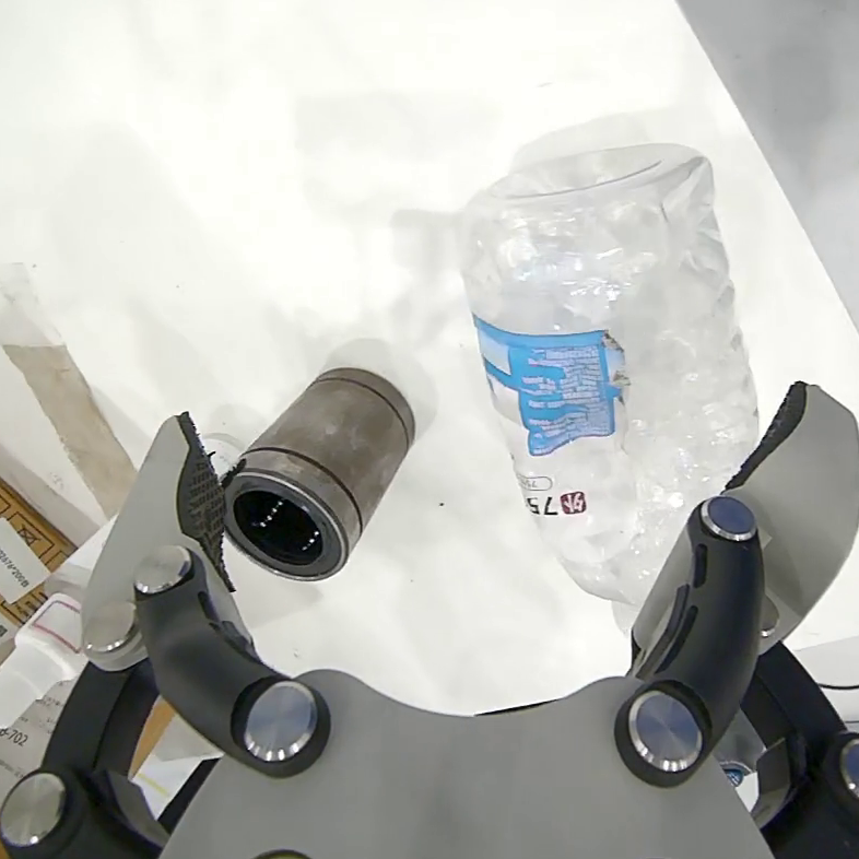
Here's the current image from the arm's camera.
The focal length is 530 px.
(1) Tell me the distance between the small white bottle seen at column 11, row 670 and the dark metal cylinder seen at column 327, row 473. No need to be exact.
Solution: 0.12 m
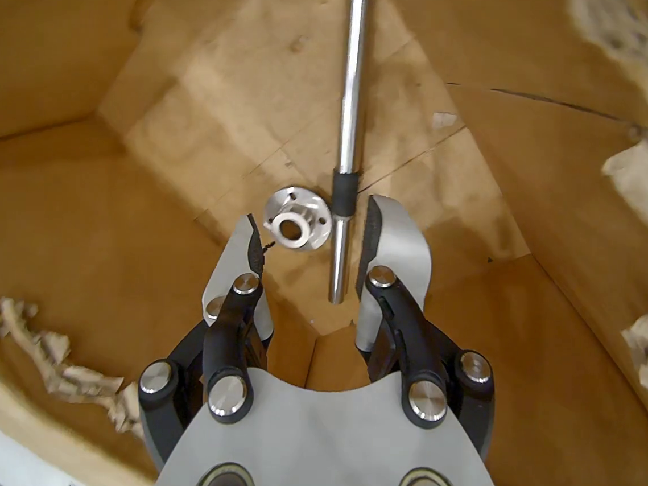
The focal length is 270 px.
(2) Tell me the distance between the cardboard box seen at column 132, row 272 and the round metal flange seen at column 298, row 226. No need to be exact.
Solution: 0.11 m
